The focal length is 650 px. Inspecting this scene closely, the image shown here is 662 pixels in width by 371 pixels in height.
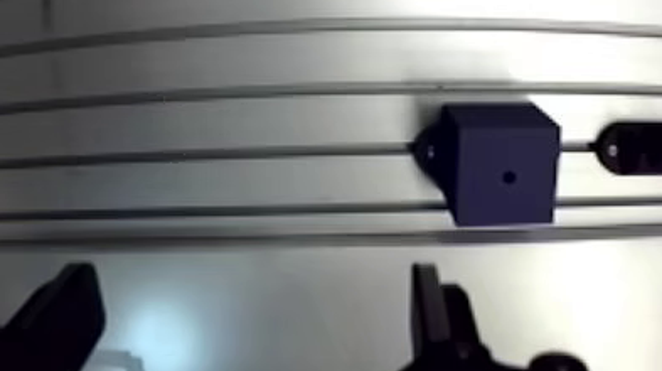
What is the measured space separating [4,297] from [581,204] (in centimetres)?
54.1

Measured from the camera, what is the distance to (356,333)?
566mm

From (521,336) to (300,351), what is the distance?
0.203 m

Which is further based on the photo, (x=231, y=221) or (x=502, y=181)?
(x=231, y=221)

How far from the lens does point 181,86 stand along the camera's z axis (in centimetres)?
49.9

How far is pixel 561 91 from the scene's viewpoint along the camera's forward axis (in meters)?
0.497

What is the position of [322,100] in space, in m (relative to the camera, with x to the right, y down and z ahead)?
(-0.007, -0.066, 0.501)

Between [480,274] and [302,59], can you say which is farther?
[480,274]

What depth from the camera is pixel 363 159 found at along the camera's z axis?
0.518m

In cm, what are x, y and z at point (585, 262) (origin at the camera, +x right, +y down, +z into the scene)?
(22.4, 6.7, 53.7)

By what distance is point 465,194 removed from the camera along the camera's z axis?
45.2 centimetres

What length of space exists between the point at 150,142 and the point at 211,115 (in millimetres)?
57

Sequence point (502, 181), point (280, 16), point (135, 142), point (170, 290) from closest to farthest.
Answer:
point (502, 181) < point (280, 16) < point (135, 142) < point (170, 290)

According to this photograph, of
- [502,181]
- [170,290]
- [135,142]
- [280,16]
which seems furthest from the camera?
[170,290]

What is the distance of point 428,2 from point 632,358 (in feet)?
1.292

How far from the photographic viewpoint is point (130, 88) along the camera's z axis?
500 mm

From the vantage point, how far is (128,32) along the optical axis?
0.488 meters

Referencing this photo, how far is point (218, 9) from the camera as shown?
47.8 cm

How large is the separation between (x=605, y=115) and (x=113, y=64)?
403 mm

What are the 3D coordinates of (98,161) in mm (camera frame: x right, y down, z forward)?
(-198, -22, 526)

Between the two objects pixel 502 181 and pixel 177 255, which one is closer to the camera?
pixel 502 181

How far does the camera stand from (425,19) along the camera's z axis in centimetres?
48.2

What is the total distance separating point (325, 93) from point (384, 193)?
3.74 inches
